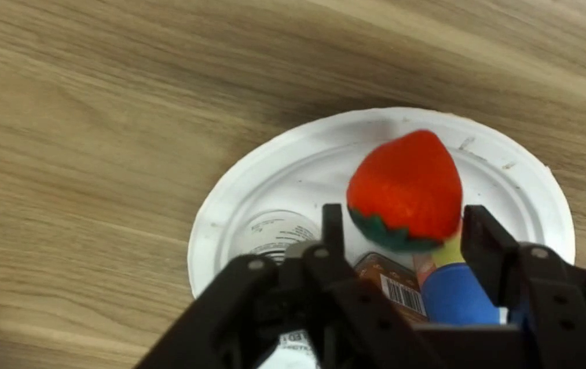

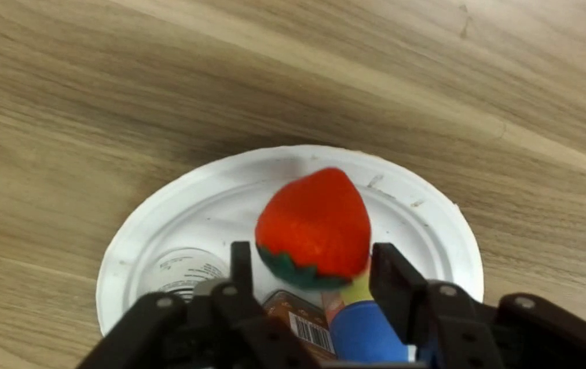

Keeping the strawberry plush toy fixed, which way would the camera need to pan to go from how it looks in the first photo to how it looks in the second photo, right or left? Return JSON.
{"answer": "right"}
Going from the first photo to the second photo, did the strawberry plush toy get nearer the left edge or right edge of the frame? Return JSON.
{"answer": "left edge"}
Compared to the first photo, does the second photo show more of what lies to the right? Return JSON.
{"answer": "yes"}
